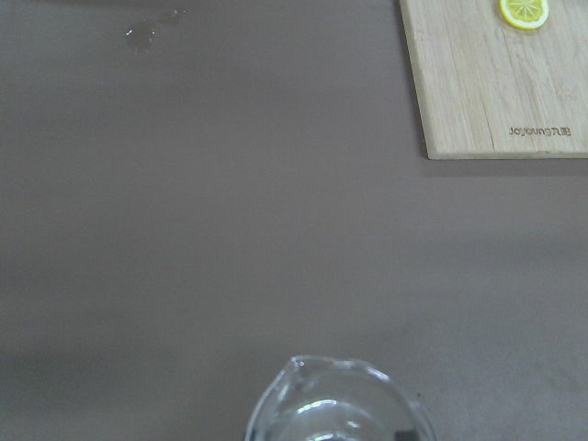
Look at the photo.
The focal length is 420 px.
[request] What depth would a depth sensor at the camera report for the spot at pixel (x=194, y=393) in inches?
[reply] 13 inches.
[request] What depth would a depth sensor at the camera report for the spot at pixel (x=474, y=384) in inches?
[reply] 15 inches.
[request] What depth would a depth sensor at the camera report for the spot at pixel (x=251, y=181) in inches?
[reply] 16 inches.
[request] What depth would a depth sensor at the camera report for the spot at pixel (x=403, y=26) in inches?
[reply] 19 inches.
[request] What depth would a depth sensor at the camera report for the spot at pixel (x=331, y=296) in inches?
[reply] 15 inches.
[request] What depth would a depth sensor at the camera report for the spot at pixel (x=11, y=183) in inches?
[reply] 15 inches.
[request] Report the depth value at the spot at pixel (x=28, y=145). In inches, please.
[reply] 15 inches.
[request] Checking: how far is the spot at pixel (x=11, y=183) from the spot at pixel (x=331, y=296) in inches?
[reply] 12 inches.
